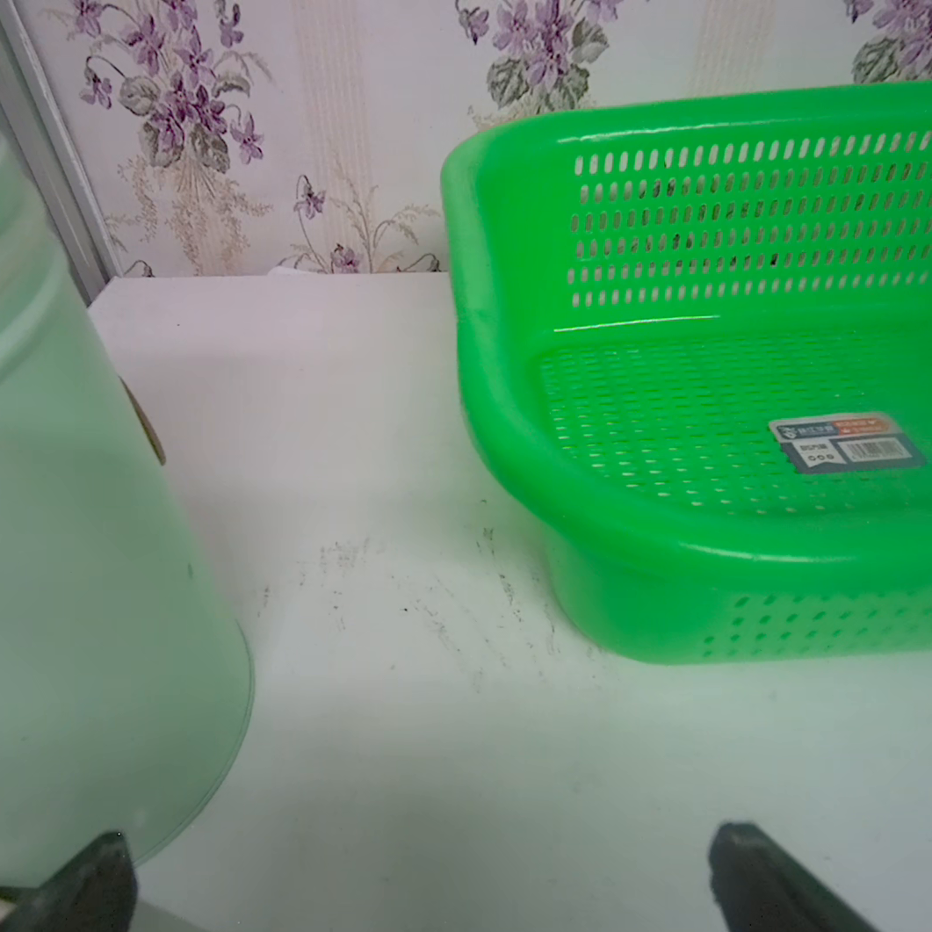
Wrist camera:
> What's the fingertip-to-target distance if the target is the sticker at pixel (848,445)?
266 millimetres
